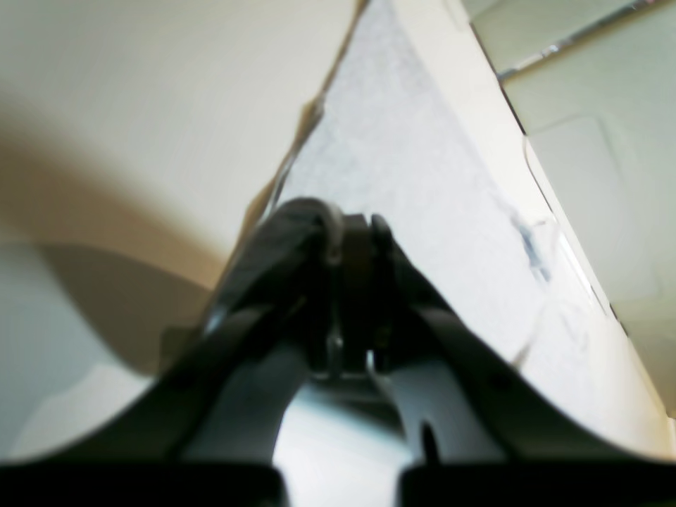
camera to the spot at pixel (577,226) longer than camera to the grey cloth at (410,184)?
Yes
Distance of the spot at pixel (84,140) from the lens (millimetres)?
166 millimetres
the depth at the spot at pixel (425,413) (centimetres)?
8.0 centimetres
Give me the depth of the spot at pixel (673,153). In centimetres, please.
58.5 centimetres
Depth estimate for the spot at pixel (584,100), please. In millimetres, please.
583 millimetres
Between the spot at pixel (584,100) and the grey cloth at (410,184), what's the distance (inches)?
17.1 inches
